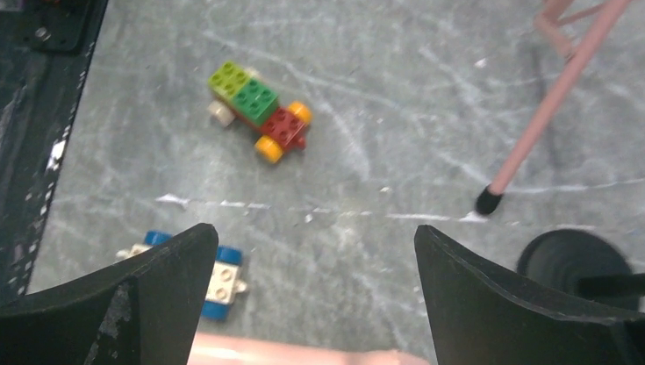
What's the camera's distance to the spot at <549, 152>? Give it in inches.
15.5 inches
30 inches — is the spot at <318, 175> closer than that to the camera? Write 1 for yes and 0 for no.
1
Is the distance from the camera to the spot at <62, 73> smaller than the distance from the camera to the spot at <161, 273>? Write 1 for yes and 0 for no.
0
Need depth of the spot at <275, 191> from the camera. Give it in inches.
15.0 inches
